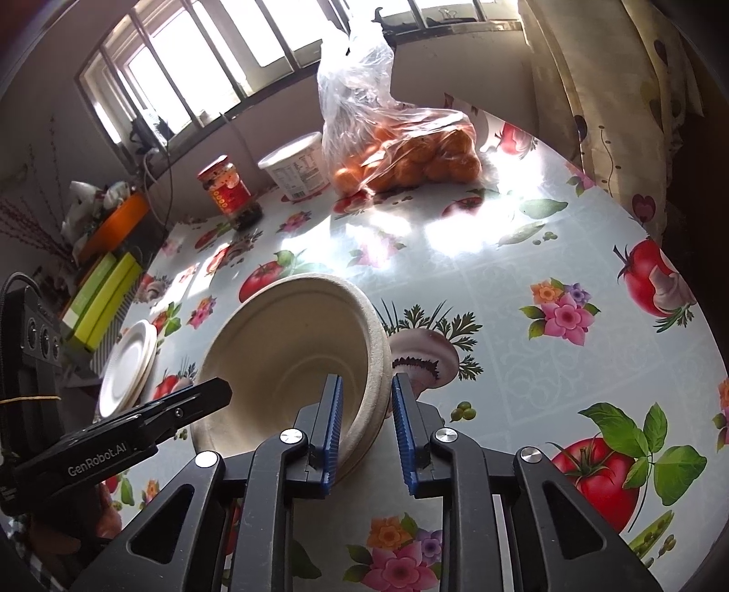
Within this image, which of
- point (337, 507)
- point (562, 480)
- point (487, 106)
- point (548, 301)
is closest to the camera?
point (562, 480)

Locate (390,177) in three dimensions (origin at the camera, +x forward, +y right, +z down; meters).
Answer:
(0.322, 0.033, -0.166)

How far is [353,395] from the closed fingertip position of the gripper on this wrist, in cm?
3.7

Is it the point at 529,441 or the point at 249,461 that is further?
the point at 529,441

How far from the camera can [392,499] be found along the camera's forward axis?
128mm

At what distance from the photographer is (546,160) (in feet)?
0.767

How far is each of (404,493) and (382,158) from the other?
1.133ft

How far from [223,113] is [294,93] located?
18.1 cm

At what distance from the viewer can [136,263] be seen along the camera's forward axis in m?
0.564

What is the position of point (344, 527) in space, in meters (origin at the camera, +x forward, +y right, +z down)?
(0.125, -0.011, 0.125)

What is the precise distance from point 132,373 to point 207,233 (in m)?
0.383

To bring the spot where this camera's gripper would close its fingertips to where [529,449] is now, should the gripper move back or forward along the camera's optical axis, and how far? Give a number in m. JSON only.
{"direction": "back", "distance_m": 0.062}

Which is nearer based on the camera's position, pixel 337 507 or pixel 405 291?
pixel 337 507

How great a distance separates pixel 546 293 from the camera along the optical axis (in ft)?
0.556

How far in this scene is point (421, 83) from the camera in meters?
0.426

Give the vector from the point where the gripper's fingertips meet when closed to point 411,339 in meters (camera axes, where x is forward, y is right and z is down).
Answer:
(0.062, 0.032, -0.016)

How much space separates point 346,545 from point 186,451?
176 mm

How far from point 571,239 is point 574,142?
1.436 ft

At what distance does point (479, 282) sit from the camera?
0.653 ft

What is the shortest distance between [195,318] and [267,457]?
0.336 meters

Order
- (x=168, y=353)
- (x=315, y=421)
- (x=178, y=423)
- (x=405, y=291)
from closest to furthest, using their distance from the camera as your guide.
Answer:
(x=315, y=421) → (x=178, y=423) → (x=405, y=291) → (x=168, y=353)

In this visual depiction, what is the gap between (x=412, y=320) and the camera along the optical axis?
0.201 meters

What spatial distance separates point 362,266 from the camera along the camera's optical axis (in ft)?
0.861

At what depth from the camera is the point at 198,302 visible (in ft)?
1.172

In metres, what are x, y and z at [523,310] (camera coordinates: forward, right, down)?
(0.170, 0.109, 0.000)

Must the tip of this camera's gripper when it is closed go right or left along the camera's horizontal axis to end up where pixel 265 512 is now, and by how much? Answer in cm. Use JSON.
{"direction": "left", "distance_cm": 2.3}

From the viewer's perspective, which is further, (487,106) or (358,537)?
(487,106)
